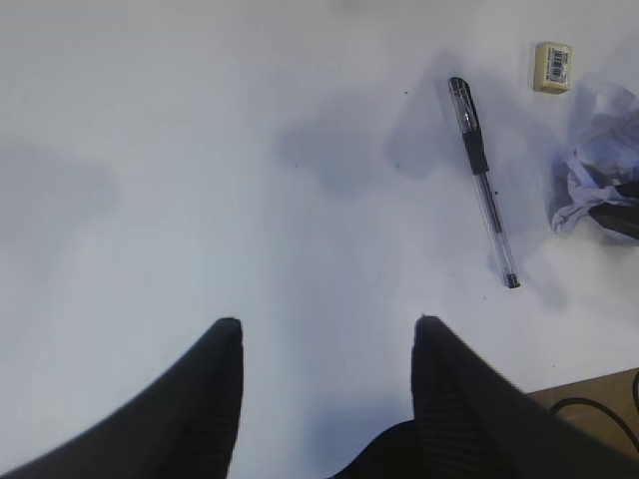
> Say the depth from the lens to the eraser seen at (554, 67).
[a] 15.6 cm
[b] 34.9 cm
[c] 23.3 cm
[b]
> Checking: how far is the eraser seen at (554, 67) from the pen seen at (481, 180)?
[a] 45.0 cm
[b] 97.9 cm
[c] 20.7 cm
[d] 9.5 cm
[d]
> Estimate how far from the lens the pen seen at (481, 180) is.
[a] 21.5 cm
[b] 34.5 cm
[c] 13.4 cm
[b]
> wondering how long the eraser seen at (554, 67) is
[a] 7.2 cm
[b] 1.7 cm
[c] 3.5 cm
[c]
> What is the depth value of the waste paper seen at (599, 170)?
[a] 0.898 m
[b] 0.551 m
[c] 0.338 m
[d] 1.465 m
[c]
